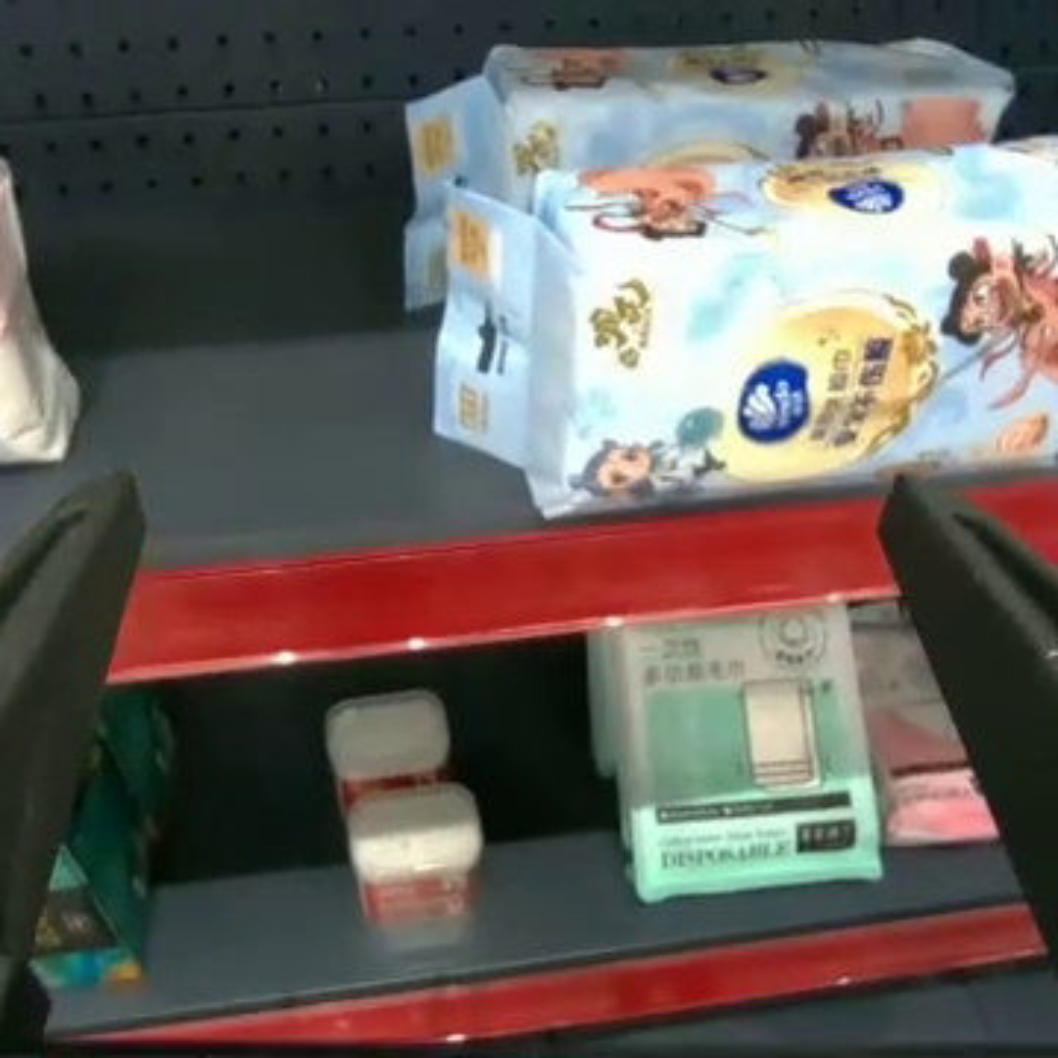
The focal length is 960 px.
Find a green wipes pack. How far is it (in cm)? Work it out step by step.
Location: (745, 765)
Edges: (619, 768), (865, 740)
Size in the image = sqrt((865 - 619)^2 + (768 - 740)^2) = 248 px
Real size ≈ 17.9 cm
Depth = focal length * real size / size in the image = 960 * 17.9 / 248 = 69.3 cm
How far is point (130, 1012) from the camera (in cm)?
58.9
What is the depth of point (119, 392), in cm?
40.8
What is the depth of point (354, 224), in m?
0.513
